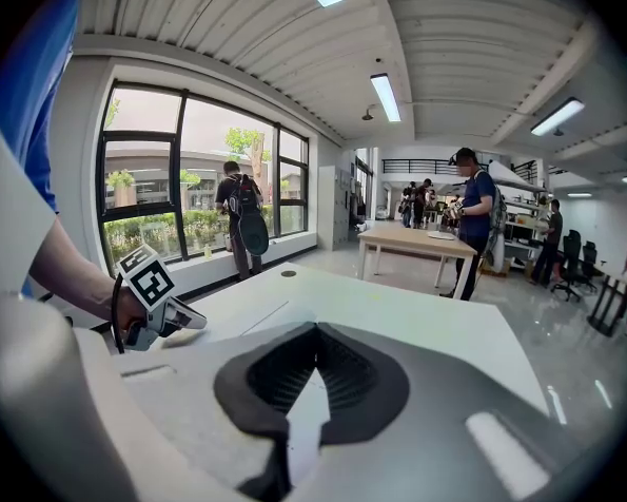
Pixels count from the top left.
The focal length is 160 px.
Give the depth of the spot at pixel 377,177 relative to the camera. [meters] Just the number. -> 4.851
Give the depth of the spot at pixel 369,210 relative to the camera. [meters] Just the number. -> 5.282
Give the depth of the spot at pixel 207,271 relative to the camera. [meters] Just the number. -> 1.849
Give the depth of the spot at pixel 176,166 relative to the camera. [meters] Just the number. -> 1.385
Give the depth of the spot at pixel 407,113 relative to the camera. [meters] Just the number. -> 1.971
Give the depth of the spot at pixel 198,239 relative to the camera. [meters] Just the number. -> 1.934
